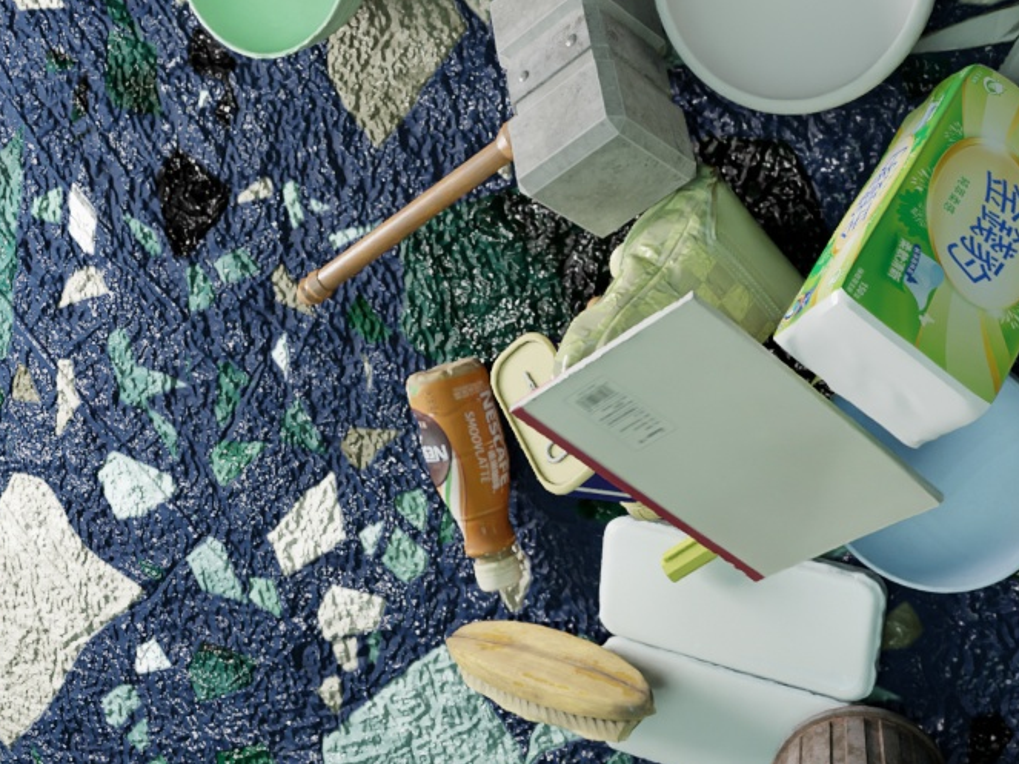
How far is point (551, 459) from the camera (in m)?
0.905
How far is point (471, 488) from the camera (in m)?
0.993
